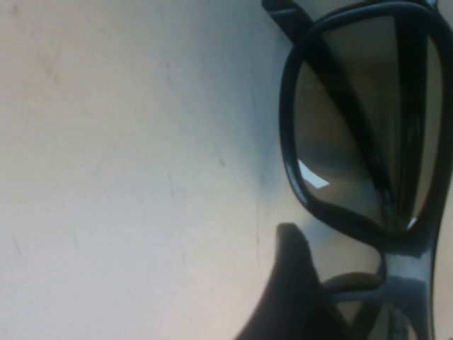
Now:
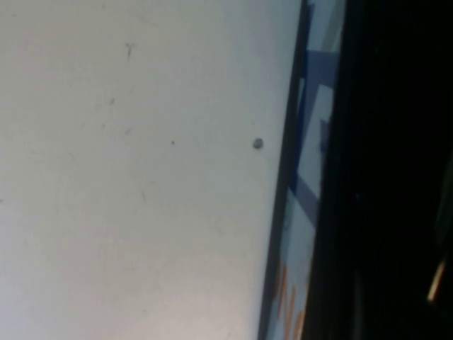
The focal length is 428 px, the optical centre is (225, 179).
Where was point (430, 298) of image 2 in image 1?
on the gripper
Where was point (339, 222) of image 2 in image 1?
moved
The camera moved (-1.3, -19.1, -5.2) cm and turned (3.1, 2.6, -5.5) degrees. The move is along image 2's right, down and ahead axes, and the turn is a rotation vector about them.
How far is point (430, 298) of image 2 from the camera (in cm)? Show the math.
Same point in image 1: it moves with the camera, so can't triangulate
Depth by eye: about 9.9 cm
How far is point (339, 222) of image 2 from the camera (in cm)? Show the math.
Same point in image 1: it moved, so can't triangulate
Depth by eye: about 10.9 cm
